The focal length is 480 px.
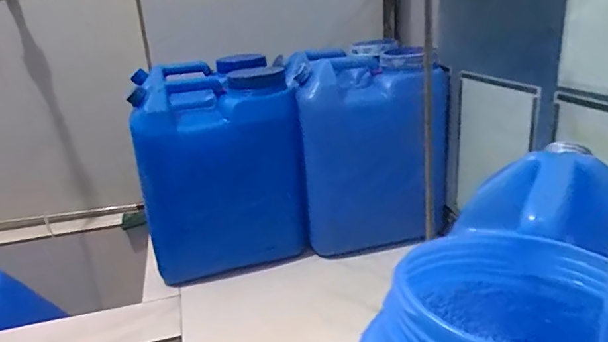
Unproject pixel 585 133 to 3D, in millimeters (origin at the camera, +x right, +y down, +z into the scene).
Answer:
(436, -58, 745)

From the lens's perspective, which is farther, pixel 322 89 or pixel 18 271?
pixel 18 271

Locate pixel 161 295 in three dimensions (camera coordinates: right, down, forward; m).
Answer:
(-0.288, 0.251, 0.970)

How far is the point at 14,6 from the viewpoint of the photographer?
3.700ft

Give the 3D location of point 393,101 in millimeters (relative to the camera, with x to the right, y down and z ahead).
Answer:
(189, -147, 1010)

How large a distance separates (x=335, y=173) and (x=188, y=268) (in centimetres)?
46.3

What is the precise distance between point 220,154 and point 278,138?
0.430 feet

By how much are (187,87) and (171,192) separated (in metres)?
0.27

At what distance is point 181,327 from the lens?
0.87 metres

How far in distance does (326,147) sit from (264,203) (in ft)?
0.75

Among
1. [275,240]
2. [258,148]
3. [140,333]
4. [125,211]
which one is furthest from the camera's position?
[125,211]

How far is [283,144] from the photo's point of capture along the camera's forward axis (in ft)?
3.48

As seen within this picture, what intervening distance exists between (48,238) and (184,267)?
0.41 meters

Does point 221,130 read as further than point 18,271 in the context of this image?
No

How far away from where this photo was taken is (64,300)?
4.295ft

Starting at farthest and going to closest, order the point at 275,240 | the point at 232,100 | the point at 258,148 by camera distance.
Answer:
the point at 275,240
the point at 258,148
the point at 232,100

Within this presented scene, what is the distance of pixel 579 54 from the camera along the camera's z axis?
0.70 metres

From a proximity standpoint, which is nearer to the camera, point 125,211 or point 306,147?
point 306,147

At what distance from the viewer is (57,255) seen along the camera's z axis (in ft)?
4.30

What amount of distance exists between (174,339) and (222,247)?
0.37 m

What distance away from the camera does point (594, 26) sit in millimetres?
682

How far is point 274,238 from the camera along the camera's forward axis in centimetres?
120.1

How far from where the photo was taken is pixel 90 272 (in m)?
1.33
